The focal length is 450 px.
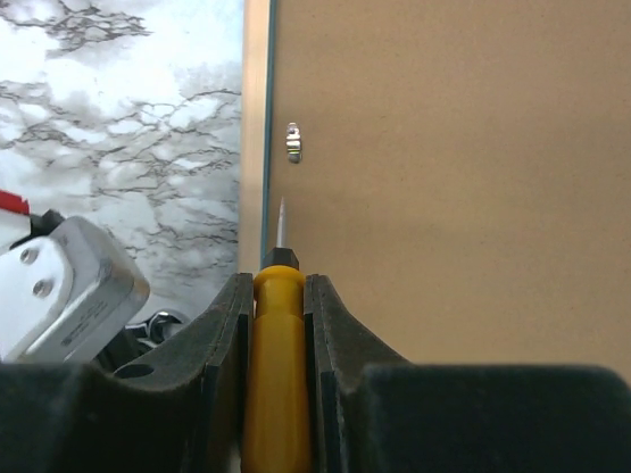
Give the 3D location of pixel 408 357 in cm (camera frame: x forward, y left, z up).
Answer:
(28.9, -6.0, -7.7)

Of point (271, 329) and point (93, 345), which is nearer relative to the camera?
point (271, 329)

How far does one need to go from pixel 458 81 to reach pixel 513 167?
57mm

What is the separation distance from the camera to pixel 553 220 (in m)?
0.254

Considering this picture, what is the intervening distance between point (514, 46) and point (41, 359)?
10.28 inches

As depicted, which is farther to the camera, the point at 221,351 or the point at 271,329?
the point at 271,329

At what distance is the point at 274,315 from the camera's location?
11.5 centimetres

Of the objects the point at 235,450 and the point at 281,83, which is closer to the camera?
the point at 235,450

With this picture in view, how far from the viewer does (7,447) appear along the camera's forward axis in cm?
3.0

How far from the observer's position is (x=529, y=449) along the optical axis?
0.031 meters

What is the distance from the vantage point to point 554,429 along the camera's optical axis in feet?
0.104

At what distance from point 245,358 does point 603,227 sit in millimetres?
239

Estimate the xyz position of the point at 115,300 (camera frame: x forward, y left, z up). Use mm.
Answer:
(158, 72, -23)

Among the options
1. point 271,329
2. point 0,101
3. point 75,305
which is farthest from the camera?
point 0,101

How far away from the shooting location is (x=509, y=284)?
26.7cm

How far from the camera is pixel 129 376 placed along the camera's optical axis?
65mm

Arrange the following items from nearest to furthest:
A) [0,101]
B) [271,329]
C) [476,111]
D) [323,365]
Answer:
[323,365] → [271,329] → [476,111] → [0,101]

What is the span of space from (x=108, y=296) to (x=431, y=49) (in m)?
0.207

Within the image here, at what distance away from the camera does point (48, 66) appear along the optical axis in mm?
282

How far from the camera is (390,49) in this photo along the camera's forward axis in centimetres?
25.0

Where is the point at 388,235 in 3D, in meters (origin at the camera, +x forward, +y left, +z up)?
(0.271, -0.044, 0.000)

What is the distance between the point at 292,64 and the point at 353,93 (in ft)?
0.128

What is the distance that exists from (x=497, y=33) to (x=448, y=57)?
27 millimetres
